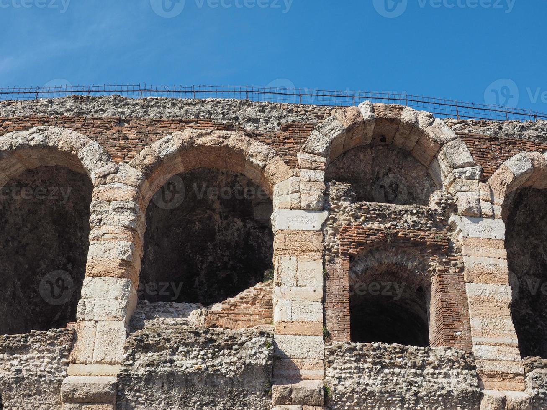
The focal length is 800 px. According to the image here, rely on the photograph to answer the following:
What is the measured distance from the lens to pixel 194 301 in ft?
55.2

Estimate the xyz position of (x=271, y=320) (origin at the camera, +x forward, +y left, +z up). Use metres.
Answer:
(13.38, 0.03, -1.93)

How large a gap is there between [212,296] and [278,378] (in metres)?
4.76

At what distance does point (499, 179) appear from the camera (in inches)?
580

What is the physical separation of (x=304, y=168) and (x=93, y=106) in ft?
13.8

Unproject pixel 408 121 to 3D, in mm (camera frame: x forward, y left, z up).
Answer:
(15125, -2548, 1582)

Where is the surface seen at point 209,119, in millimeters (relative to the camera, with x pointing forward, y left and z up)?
(14906, 1197, 1582)

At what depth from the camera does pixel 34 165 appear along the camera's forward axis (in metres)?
15.2

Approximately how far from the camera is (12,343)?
12602mm

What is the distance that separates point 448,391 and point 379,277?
2.70 meters

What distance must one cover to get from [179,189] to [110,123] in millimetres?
2357

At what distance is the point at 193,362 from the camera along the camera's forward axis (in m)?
12.3

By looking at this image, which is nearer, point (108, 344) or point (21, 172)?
point (108, 344)

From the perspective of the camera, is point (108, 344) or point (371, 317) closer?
point (108, 344)

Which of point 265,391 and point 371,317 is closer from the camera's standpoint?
point 265,391

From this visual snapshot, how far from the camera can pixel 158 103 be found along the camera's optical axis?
15148 millimetres

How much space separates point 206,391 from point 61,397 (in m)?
2.21

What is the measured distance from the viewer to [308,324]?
12875 mm

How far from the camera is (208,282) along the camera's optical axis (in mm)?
17125

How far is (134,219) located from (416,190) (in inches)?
218

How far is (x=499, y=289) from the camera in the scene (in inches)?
533
